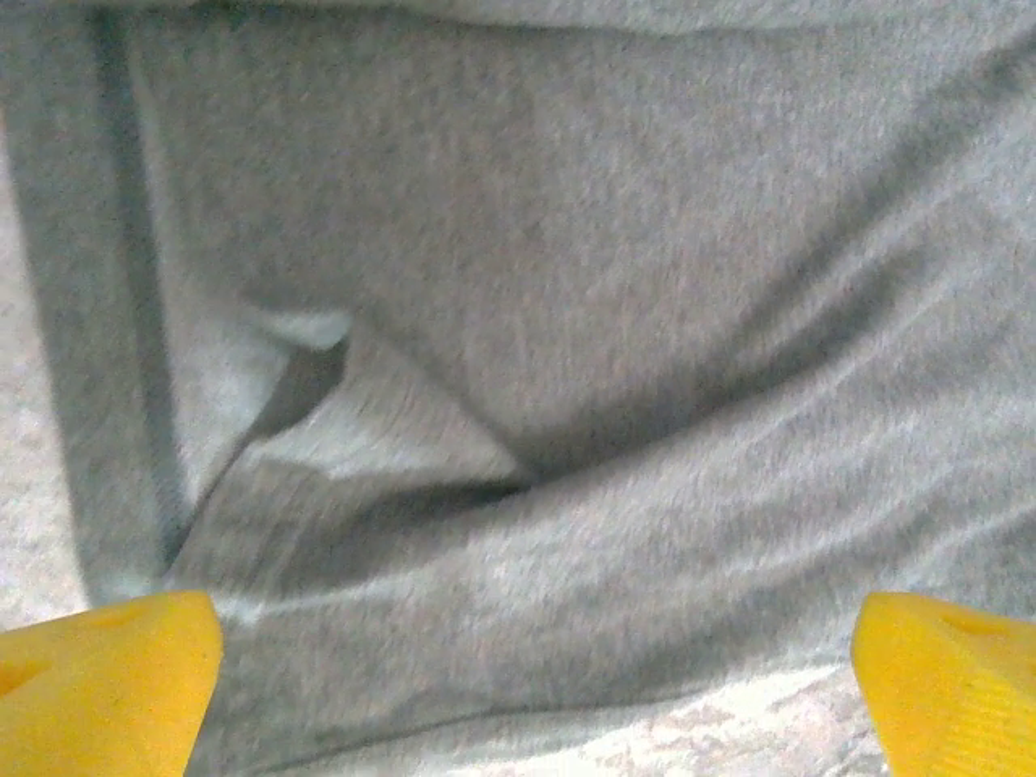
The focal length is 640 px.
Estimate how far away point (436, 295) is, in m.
0.143
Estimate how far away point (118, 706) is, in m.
0.073
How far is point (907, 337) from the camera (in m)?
0.203
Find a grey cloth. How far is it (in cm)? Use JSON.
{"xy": [609, 347], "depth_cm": 16.3}
